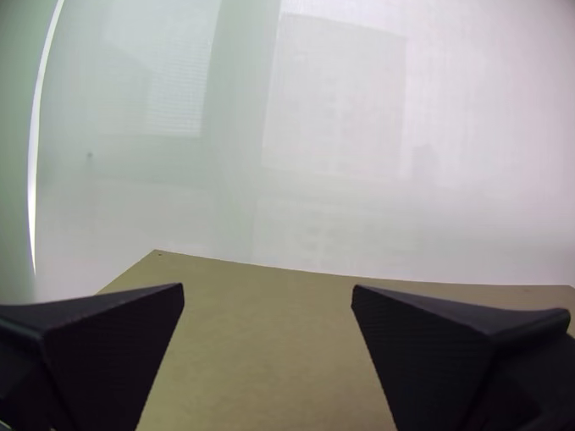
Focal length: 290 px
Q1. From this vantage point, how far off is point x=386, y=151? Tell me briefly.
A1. Point x=386, y=151 is at a depth of 561 mm.

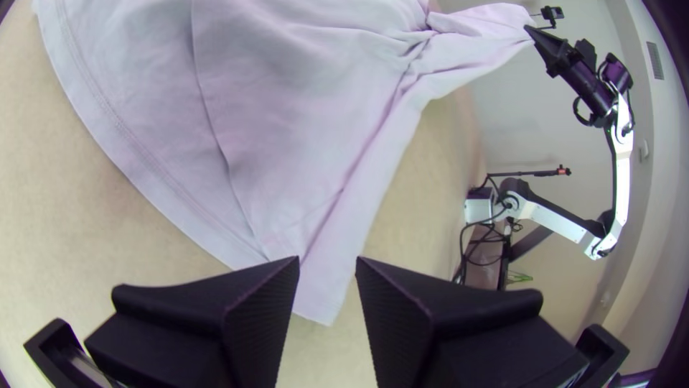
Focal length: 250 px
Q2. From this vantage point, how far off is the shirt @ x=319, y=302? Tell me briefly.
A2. The shirt @ x=319, y=302 is at a depth of 180 mm.

